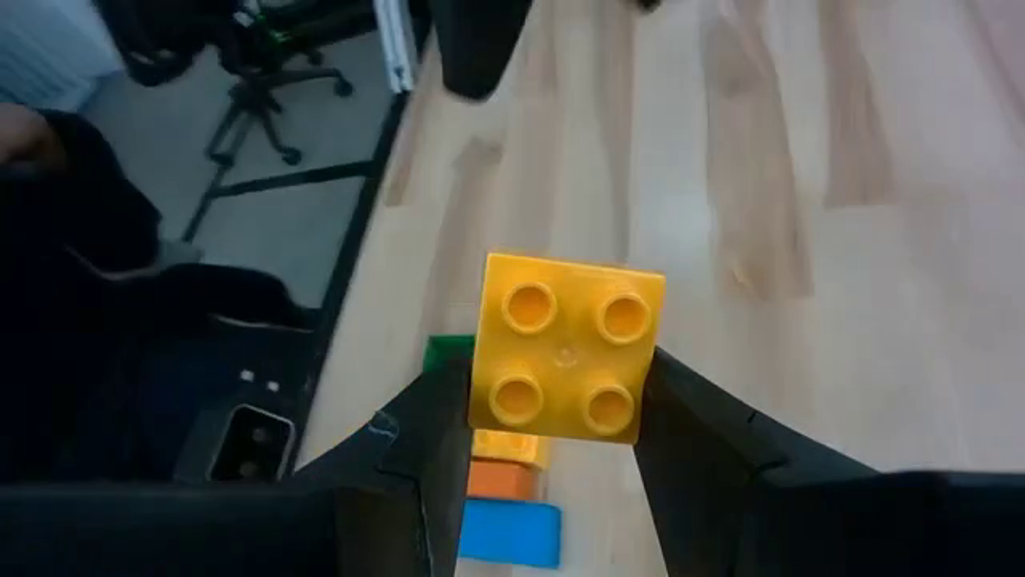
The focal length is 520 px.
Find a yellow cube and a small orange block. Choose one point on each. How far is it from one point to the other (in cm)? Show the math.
Yellow cube: pixel (567, 327), depth ≈ 8.8 cm
Small orange block: pixel (503, 480), depth ≈ 22.7 cm
Gap in the image plane ≈ 7.9 cm
Depth gap = 22.7 - 8.8 = 13.9 cm
Straight-line distance = sqrt(gap in the image plane^2 + depth gap^2) = sqrt(7.9^2 + 13.9^2) = 16.0 cm
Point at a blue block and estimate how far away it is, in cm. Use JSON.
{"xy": [510, 534], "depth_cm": 22.2}
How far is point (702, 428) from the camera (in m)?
0.072
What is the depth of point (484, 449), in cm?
24.0
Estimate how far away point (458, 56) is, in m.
0.122
